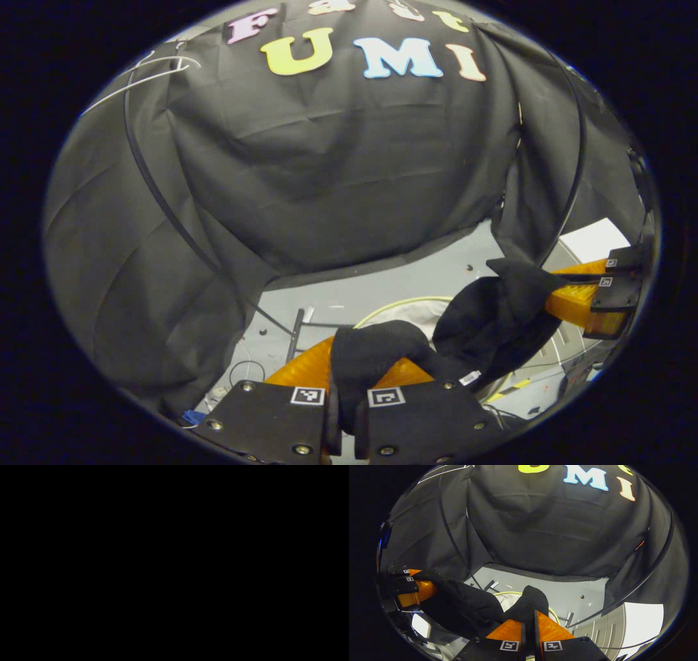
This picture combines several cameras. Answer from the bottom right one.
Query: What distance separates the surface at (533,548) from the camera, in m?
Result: 0.957 metres
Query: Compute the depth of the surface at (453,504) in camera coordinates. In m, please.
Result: 0.666 metres
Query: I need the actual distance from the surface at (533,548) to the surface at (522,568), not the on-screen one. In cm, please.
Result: 31.8 centimetres
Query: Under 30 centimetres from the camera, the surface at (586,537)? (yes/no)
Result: No
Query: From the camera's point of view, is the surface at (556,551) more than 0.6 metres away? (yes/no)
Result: Yes
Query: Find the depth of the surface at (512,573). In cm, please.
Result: 111.4 centimetres
